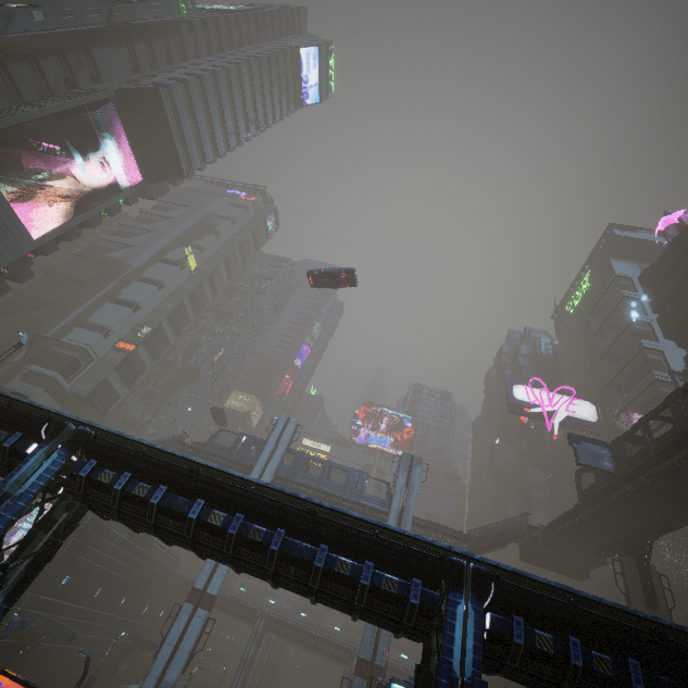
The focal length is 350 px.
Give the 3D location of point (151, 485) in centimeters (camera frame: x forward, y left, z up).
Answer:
(1152, 638, -467)

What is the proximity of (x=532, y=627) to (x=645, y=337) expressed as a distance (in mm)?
57935

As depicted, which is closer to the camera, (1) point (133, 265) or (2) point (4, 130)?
(2) point (4, 130)

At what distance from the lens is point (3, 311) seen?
5386cm

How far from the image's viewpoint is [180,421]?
211ft

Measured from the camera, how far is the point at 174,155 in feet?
134

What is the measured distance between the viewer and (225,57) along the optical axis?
5031 centimetres

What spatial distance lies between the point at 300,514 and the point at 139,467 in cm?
551

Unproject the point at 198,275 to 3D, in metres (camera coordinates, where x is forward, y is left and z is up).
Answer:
(65.62, 27.55, 12.94)

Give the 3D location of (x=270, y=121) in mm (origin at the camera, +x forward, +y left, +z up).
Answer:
(58156, 12432, 37314)

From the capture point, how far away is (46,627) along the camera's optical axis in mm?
27617

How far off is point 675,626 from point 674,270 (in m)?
46.3

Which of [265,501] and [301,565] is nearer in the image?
[301,565]

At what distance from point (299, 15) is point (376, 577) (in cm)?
9552

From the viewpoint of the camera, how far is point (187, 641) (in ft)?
85.6

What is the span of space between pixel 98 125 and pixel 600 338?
86312 millimetres

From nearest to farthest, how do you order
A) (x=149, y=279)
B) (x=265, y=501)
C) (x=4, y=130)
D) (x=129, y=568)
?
(x=265, y=501) → (x=129, y=568) → (x=4, y=130) → (x=149, y=279)

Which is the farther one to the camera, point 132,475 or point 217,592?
point 217,592

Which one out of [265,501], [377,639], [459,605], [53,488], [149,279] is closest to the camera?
[459,605]

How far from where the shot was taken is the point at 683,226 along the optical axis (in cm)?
4314

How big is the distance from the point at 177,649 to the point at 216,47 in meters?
70.9

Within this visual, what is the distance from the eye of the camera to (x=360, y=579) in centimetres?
951

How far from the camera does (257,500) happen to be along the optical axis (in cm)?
1058
